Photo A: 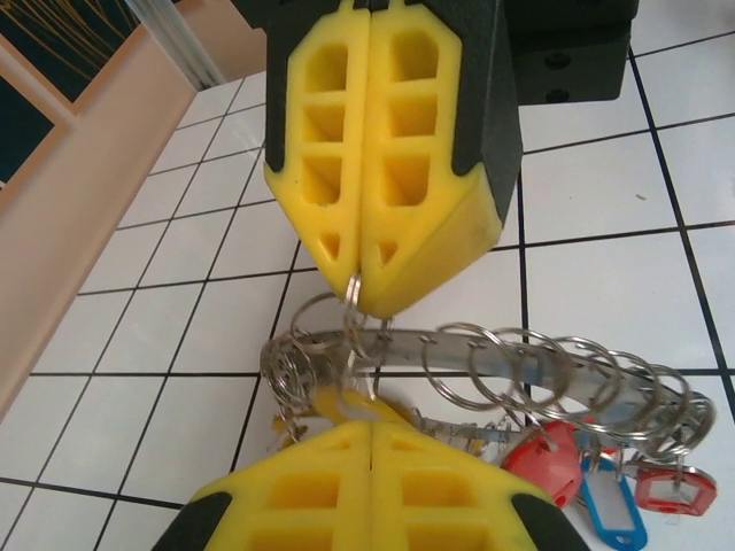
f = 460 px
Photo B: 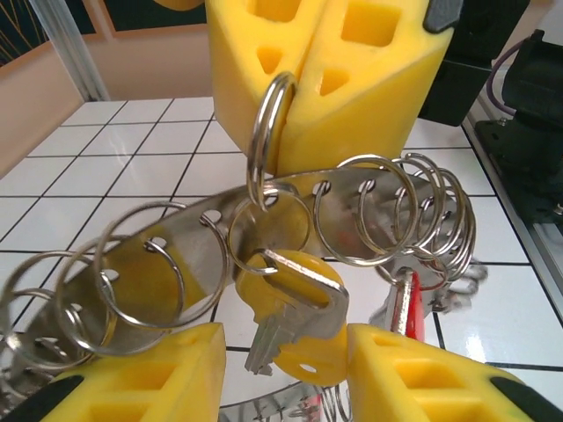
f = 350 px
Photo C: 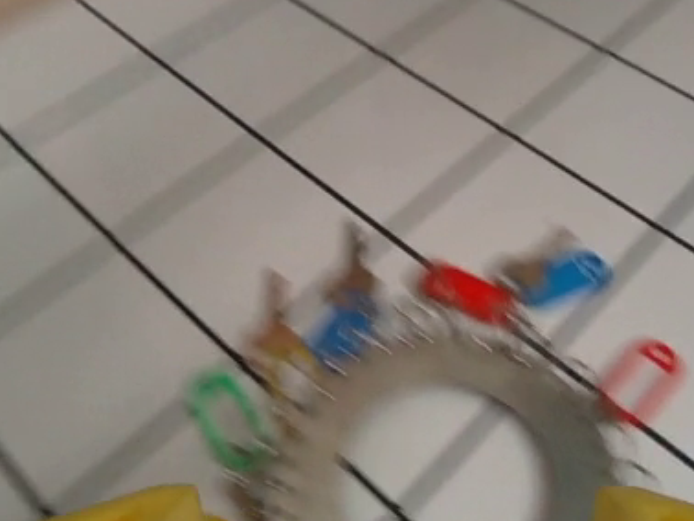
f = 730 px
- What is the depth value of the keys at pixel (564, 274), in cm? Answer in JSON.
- {"estimate_cm": 35.3}
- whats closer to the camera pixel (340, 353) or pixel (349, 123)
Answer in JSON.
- {"estimate": "pixel (340, 353)"}
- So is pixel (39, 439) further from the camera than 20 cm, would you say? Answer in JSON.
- {"estimate": true}
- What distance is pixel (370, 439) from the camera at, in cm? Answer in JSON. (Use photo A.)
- {"estimate_cm": 8.1}
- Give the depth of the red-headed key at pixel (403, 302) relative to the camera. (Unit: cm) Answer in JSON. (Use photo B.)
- {"estimate_cm": 10.2}
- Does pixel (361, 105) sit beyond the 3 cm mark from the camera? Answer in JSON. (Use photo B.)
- {"estimate": true}
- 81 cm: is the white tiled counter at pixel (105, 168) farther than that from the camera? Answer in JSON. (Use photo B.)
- {"estimate": false}
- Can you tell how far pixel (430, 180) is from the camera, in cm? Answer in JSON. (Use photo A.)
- {"estimate_cm": 9.1}
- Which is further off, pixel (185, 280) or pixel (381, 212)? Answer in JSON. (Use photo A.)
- {"estimate": "pixel (185, 280)"}
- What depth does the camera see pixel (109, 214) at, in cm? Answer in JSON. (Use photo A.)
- {"estimate_cm": 60.6}
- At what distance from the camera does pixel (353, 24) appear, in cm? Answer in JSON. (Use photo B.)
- {"estimate_cm": 7.1}
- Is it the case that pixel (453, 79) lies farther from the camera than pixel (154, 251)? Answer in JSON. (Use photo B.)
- {"estimate": true}
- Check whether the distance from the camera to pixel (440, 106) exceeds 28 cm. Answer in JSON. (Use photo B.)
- {"estimate": false}
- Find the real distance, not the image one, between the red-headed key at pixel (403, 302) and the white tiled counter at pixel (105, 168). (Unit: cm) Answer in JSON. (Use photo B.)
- {"estimate_cm": 53.0}
